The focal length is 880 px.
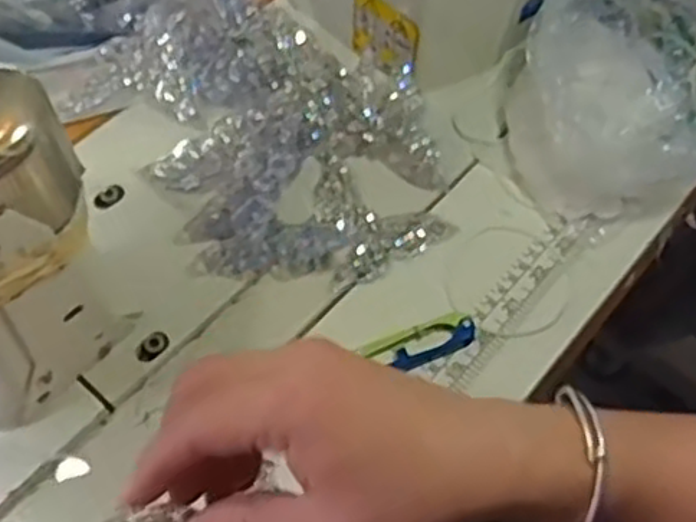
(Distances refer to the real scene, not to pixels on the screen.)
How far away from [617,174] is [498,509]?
0.24 meters

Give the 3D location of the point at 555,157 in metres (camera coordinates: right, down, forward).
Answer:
(0.116, -0.058, 0.478)

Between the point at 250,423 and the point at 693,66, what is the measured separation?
1.202 feet

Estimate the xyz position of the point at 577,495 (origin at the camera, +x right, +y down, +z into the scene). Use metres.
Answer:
(0.083, 0.084, 0.313)

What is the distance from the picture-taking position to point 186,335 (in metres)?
0.47

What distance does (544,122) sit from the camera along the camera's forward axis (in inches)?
18.70

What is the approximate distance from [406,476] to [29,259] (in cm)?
17.2

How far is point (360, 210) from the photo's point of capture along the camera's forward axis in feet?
1.64

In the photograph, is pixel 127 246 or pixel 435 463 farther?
pixel 127 246

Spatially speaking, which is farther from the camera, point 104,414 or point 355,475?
point 104,414

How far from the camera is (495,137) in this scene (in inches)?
20.80

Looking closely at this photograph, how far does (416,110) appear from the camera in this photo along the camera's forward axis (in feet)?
1.67

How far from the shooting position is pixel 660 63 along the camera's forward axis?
1.695 ft

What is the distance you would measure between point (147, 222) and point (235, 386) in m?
0.22

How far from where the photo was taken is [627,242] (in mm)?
482

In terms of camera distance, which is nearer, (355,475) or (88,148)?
(355,475)

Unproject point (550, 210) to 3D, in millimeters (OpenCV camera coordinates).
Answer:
(117, -29, 496)

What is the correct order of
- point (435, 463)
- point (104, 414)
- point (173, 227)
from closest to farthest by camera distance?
point (435, 463), point (104, 414), point (173, 227)

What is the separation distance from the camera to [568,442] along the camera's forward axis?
1.037 feet

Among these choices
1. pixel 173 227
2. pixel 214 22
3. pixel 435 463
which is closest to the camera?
pixel 435 463

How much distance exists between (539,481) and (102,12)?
0.41 m

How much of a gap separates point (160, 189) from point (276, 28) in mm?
122

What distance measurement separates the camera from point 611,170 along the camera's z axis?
0.47 meters
